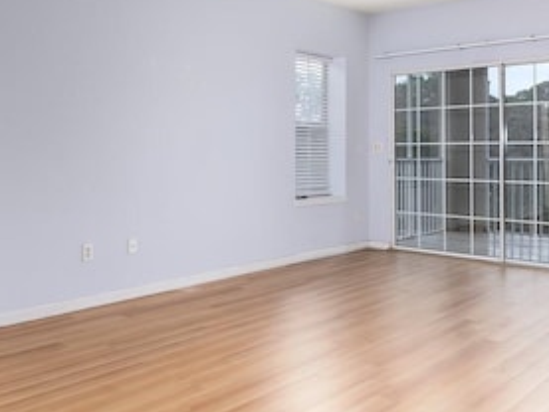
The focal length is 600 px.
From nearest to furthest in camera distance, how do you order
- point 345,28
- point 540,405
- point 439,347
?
1. point 540,405
2. point 439,347
3. point 345,28

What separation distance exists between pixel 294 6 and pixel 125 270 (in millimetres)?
3335

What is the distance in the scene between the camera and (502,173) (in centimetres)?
674

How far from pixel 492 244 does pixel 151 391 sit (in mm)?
4870

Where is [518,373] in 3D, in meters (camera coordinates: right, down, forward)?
(1.29, 0.88, 3.56)

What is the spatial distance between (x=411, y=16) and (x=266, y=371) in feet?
16.7

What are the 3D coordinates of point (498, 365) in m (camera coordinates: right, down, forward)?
(1.23, 0.87, 3.68)

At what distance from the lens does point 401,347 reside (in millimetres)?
3941

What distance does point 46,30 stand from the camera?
164 inches

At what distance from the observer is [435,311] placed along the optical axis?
189 inches

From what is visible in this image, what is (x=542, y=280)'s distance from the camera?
19.6ft

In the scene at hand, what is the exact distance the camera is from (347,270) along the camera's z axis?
6259 millimetres

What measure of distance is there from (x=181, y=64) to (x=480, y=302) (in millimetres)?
3160

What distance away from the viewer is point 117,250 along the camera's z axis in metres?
4.84

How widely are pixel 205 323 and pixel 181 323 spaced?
167 mm

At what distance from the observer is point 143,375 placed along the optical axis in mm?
3355

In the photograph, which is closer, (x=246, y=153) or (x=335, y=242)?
(x=246, y=153)

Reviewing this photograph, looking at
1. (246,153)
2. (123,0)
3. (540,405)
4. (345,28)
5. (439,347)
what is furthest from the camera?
(345,28)

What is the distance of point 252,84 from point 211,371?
129 inches

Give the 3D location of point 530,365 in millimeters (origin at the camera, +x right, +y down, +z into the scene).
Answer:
(1408, 872, 3693)

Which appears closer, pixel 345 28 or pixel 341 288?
pixel 341 288

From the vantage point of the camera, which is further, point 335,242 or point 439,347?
point 335,242

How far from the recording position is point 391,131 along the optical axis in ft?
24.2
